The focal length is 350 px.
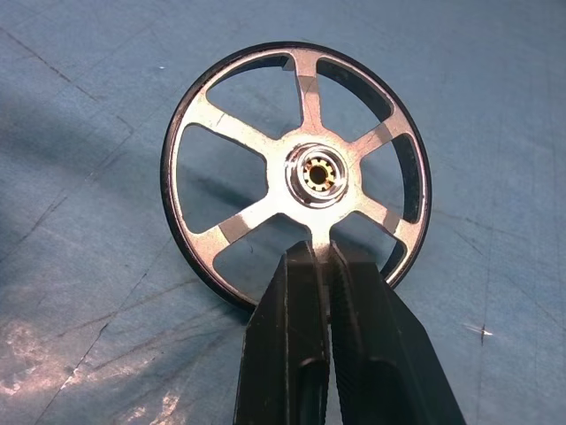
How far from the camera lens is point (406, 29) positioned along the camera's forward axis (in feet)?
0.76

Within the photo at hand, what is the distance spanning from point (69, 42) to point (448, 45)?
0.23 m

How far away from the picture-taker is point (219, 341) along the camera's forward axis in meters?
0.10

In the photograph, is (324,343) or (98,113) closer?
(324,343)

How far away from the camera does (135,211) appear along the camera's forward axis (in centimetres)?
11.8

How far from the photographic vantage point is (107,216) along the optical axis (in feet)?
0.38

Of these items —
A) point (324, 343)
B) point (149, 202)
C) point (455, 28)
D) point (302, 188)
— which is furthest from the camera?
point (455, 28)

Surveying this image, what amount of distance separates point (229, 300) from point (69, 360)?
45 mm

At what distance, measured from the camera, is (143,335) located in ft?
0.33

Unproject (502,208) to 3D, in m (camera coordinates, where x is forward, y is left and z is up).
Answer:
(0.166, -0.107, 0.002)

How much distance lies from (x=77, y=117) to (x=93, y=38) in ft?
0.16

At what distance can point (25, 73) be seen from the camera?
13.6 cm

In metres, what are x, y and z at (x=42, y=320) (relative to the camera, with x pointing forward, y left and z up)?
(0.095, 0.066, -0.030)

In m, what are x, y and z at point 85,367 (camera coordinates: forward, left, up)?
(0.093, 0.052, -0.042)

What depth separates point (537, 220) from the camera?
0.551 ft

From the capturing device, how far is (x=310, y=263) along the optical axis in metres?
0.08

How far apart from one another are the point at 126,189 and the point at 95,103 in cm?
4.4

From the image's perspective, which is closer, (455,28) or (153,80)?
(153,80)

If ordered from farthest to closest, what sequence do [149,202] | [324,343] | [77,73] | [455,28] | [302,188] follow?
[455,28]
[77,73]
[149,202]
[302,188]
[324,343]

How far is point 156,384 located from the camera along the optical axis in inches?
3.73

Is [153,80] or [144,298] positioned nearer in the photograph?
[144,298]

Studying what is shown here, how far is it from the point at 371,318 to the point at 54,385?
8.3cm

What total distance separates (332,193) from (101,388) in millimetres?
82
